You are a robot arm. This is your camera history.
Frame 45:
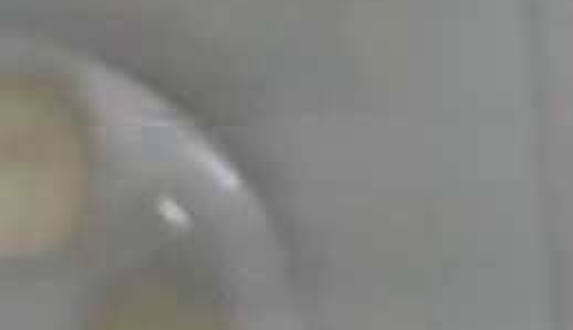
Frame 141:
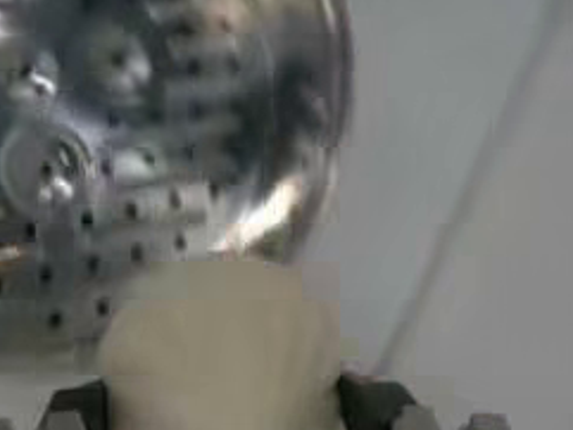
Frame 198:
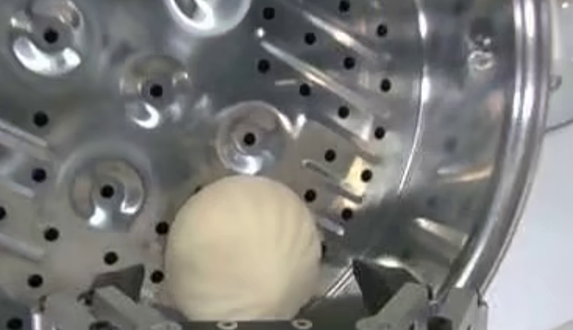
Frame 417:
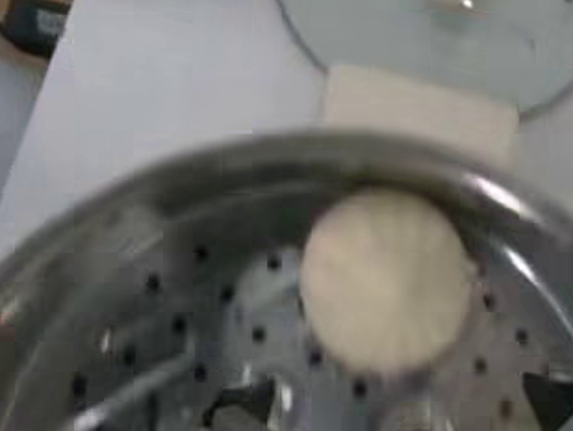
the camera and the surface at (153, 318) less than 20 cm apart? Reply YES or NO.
NO
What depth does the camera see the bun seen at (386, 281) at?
24.0 cm
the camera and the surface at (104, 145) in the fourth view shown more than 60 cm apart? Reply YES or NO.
NO
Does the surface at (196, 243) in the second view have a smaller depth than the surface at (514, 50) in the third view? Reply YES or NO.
NO
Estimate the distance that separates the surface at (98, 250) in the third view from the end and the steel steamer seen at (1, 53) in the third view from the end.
11.1 cm
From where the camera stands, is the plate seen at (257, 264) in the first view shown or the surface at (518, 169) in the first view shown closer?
the plate seen at (257, 264) in the first view shown
